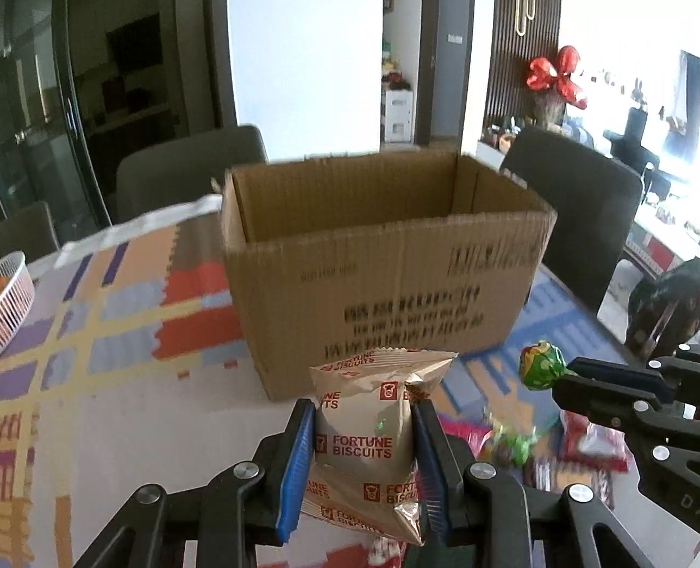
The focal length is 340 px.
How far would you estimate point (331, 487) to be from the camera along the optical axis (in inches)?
4.00

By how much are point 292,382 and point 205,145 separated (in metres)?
0.644

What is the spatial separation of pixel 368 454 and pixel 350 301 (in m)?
0.119

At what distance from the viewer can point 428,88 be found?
9.967 feet

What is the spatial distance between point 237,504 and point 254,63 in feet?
4.511

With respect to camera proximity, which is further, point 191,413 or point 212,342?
point 212,342

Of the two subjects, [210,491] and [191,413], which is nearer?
[210,491]

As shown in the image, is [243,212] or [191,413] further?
[243,212]

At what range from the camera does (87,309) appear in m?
0.367

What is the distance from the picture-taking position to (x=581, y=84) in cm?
194.6

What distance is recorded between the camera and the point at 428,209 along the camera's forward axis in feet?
1.147

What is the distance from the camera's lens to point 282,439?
0.297ft

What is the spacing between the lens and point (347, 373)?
0.405 ft

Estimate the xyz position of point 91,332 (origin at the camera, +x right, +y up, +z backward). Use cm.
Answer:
(-33.5, -5.0, -33.2)

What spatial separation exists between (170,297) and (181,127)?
53.51 inches

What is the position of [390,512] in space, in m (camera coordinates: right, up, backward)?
(0.013, -0.076, -0.093)

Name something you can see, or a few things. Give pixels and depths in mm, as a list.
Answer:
- cardboard box (384,265): 197 mm

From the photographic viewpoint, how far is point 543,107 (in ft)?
6.705
